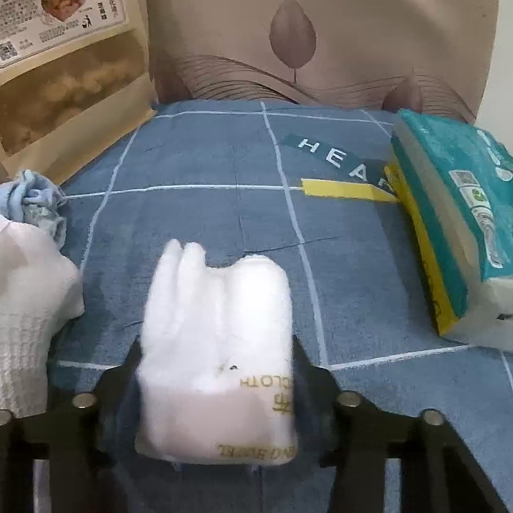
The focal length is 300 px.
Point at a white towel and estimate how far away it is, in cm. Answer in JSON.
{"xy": [214, 372], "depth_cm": 9.5}
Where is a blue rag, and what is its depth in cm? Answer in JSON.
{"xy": [30, 199], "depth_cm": 13.5}
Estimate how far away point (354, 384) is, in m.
0.11
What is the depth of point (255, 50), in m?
0.26
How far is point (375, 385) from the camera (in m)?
0.11
